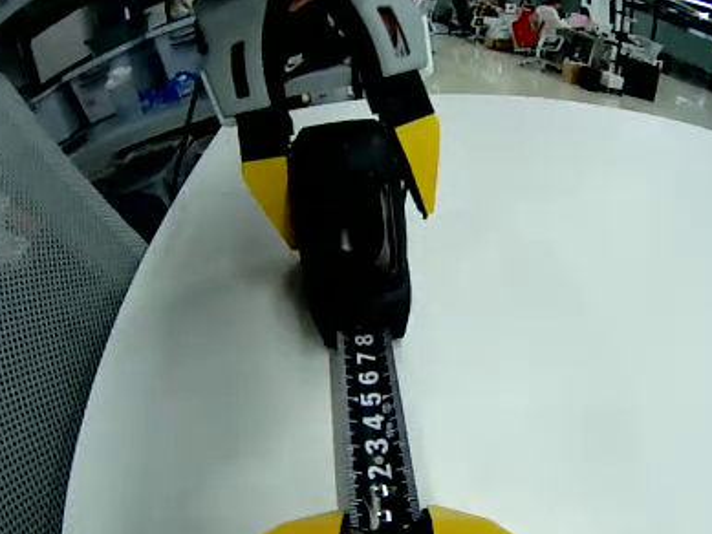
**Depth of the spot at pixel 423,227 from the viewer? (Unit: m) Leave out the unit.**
0.243

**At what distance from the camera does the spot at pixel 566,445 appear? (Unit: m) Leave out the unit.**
0.124

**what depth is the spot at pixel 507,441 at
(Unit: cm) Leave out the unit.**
13.0

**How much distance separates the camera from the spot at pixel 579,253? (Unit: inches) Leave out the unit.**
8.4

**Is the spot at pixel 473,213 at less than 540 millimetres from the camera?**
Yes

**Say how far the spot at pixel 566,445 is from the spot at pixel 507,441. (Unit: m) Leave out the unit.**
0.025

